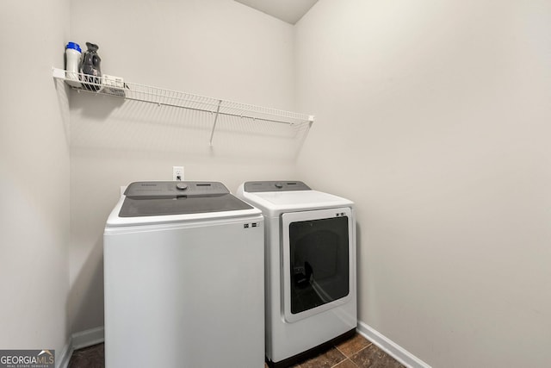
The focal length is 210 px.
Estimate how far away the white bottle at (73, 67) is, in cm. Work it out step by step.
Endpoints: (73, 42), (73, 86)
Physical size ≈ 25.2 cm
Size in pixels = 86 - 42 = 44 px
Distance from the camera = focal length × physical size / size in pixels = 210 × 25.2 / 44 = 120.3 cm
